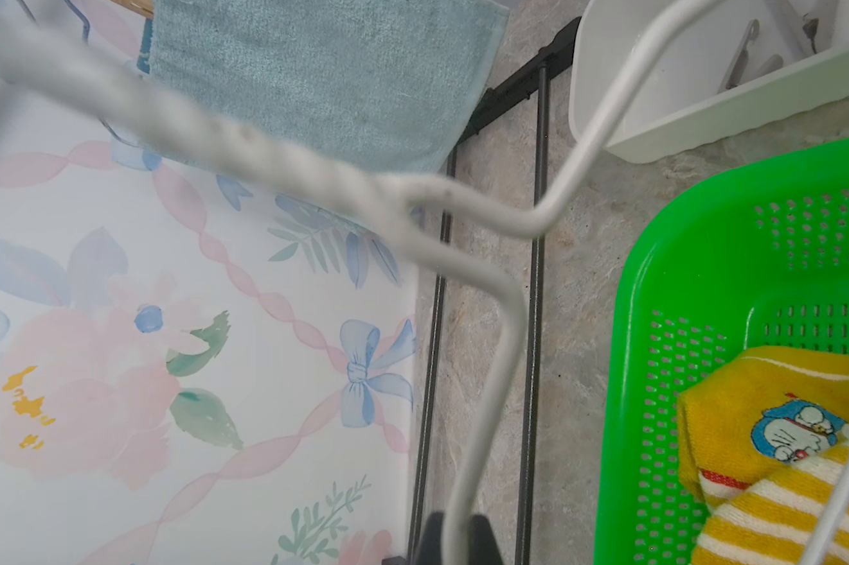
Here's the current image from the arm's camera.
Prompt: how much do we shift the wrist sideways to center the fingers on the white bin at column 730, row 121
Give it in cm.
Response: That's 18.2 cm right.

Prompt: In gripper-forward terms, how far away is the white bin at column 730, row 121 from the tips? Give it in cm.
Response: Around 25.5 cm forward.

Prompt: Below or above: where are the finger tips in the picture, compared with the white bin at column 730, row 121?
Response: The finger tips appear below the white bin at column 730, row 121 in the picture.

